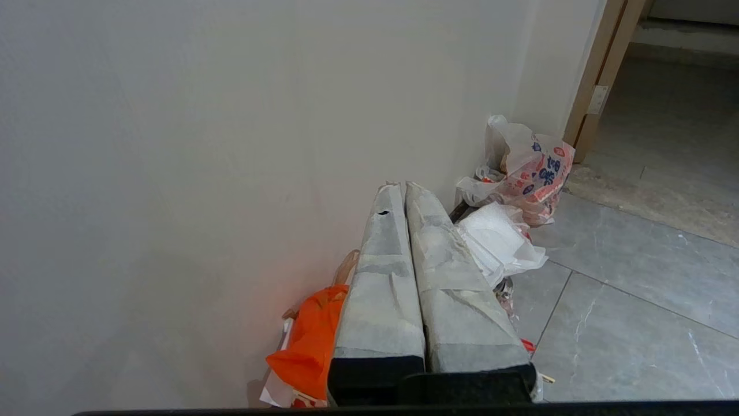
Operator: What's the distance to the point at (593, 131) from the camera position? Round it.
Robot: 135 cm.
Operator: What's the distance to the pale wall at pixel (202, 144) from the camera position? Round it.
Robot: 40 cm.
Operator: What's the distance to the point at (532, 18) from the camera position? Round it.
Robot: 108 cm.
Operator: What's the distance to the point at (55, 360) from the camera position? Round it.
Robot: 36 cm.
